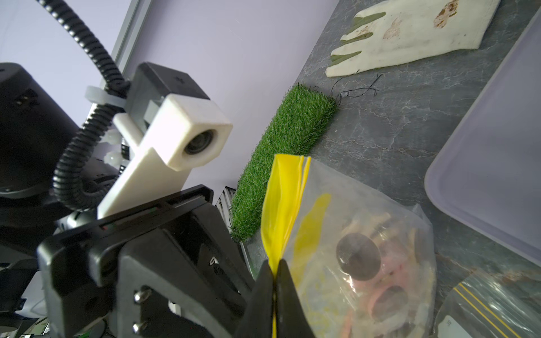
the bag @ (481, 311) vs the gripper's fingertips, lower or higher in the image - lower
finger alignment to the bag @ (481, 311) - right by 0.17 m, down by 0.09 m
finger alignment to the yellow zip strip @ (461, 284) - right by 0.17 m, down by 0.08 m
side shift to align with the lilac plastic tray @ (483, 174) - right by 0.20 m
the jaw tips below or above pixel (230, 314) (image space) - above
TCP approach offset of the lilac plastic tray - 0.10 m
